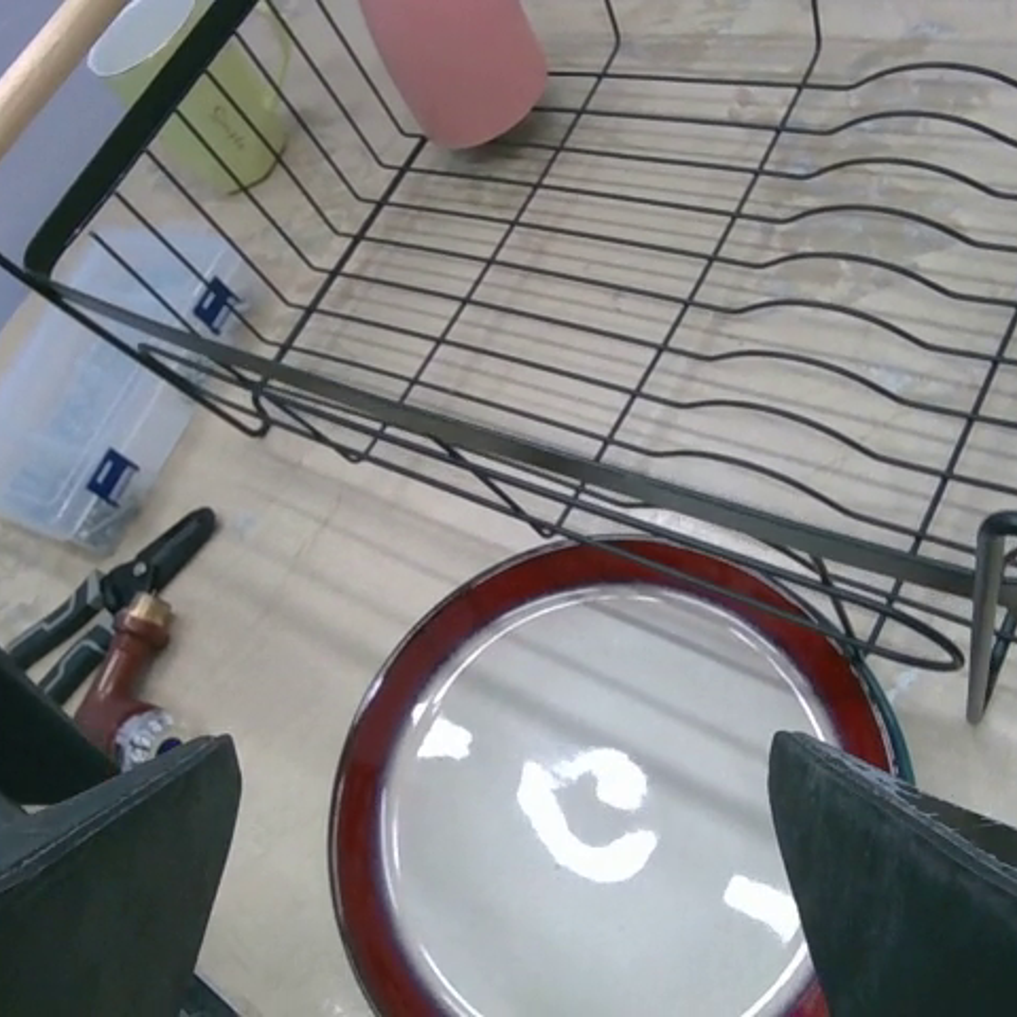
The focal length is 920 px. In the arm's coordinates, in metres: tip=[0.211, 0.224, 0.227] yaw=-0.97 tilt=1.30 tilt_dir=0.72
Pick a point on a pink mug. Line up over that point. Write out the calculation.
Pink mug: at (458, 47)
Going straight down, the gripper lands at: (739, 909)
Offset right in the image ≈ -0.072 m
Offset up in the image ≈ 0.418 m
Image right, in the arm's axes = (cos(yaw), sin(yaw)) = (cos(-0.97), sin(-0.97)) = (0.565, -0.825)
Image up, in the arm's axes = (-sin(yaw), cos(yaw)) = (0.825, 0.565)
Move = offset right × image right + offset up × image up = -0.072 × (0.565, -0.825) + 0.418 × (0.825, 0.565) = (0.304, 0.296) m
New position = tip + move = (0.211, 0.224) + (0.304, 0.296) = (0.515, 0.520) m
Distance to move = √(0.304² + 0.296²) = 0.424 m
Lined up already (within 0.02 m)? 0.424 ≥ 0.02, so no
